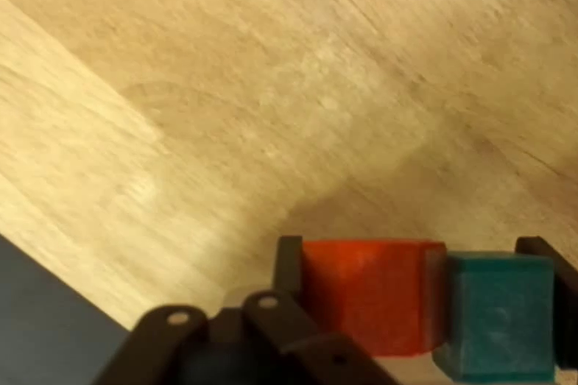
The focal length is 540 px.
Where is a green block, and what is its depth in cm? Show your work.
Pixel: (501, 316)
Endpoints: (448, 318), (553, 318)
Span in the image = 553 - 448 = 105 px
Real span: about 2.7 cm
Depth = focal length * real span / span in the image = 540 * 2.7 / 105 = 13.9 cm
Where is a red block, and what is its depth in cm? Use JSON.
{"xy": [368, 291], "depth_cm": 14.6}
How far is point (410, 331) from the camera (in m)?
0.147
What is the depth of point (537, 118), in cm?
19.9
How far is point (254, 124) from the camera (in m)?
0.198
